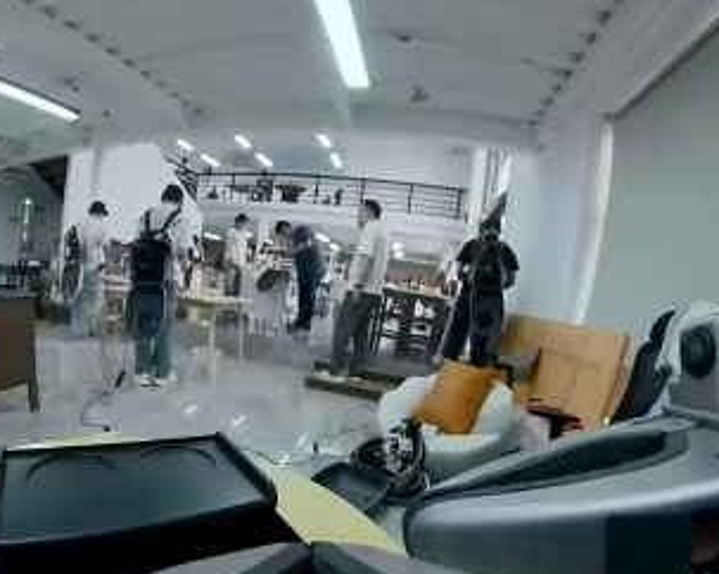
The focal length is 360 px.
From the container at pixel <122, 504>, how far is point <285, 454>, in meters? Digits only.
Answer:
2.04
How far does point <312, 67> sit from point <100, 131>, in meters? Digits only.
Answer:
3.27
camera to the container at pixel <122, 504> longer than camera to point <485, 390>? Answer yes or no.
Answer:
no
How much farther from the viewer is point <411, 259> than point <247, 86>, in meters? Digits only.
Answer:
1.67
Guess how far point <285, 454> is from the lens. Give it in meters. Digits only.
Answer:
2.07
So which is further, point <312, 67> or point <300, 404>?
Answer:
point <312, 67>
Now find how far point <300, 404> is from point <411, 259>. Give it in meters. Digits only.
Answer:
3.21
how far away is point <100, 131> from the camera in this shot
Give it in meters. Digits only.
Answer:
4.36
